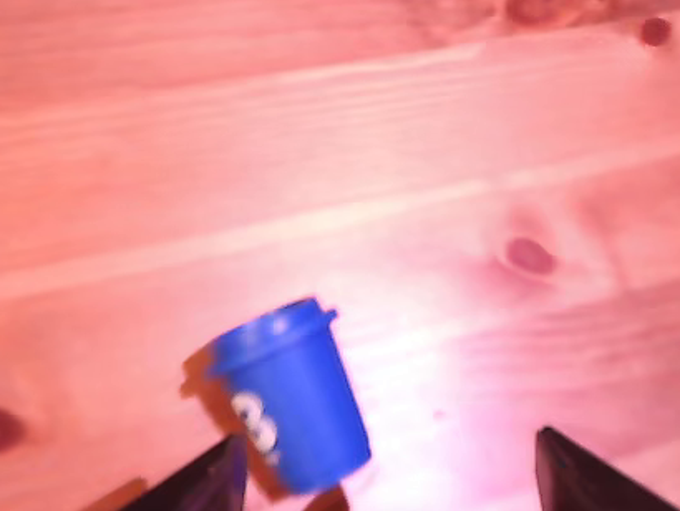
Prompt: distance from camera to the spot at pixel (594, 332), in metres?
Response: 0.226 metres.

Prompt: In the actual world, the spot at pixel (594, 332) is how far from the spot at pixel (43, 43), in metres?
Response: 0.184 metres.

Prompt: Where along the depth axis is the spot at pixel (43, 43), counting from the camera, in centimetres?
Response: 22.3 centimetres.

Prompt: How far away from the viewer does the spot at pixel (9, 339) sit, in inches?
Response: 7.7 inches.

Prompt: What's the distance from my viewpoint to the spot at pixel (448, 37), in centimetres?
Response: 25.1 centimetres.

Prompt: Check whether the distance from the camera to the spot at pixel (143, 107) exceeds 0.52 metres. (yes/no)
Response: No.

